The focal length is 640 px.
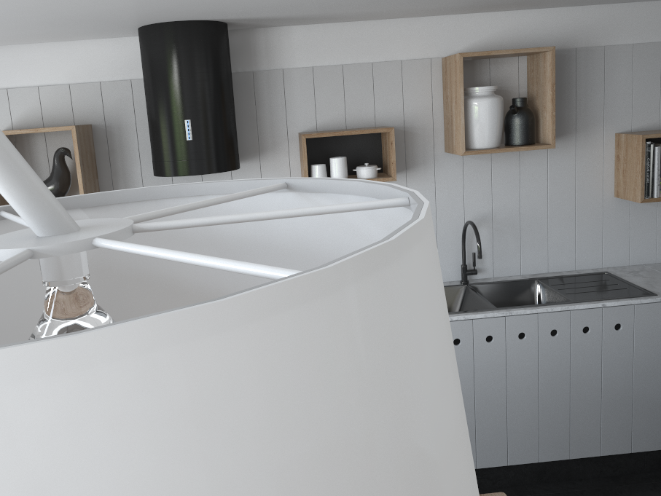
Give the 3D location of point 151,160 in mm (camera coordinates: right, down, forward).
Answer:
(-916, -448, 3248)

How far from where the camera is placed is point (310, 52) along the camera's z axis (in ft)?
10.6

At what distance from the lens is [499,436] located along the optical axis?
3.14 meters

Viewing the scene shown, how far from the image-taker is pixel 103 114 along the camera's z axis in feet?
10.4

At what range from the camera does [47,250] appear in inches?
12.0

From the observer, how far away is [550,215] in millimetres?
3544

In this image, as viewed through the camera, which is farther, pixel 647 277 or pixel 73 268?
pixel 647 277

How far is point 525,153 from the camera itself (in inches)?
136

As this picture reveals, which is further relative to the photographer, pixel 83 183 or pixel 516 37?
pixel 516 37

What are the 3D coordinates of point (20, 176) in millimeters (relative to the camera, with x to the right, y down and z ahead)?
(-154, -35, 311)

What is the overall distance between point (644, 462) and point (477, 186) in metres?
1.58

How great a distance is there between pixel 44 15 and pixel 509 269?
2596 millimetres

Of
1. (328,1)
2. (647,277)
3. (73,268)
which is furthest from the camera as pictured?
(647,277)

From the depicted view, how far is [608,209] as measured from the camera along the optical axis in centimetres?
357

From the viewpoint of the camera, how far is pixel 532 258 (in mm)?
3584

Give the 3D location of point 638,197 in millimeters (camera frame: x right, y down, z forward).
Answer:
(1557, -261, 3339)

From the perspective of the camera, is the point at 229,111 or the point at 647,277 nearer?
the point at 229,111

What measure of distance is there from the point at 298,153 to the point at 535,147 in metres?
1.17

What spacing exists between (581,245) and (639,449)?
1064mm

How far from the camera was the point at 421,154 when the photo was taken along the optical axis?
3.40 meters

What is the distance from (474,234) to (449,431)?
10.9 feet

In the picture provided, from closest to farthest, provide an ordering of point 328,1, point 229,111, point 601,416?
1. point 328,1
2. point 229,111
3. point 601,416

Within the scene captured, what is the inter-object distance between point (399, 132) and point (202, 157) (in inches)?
42.2
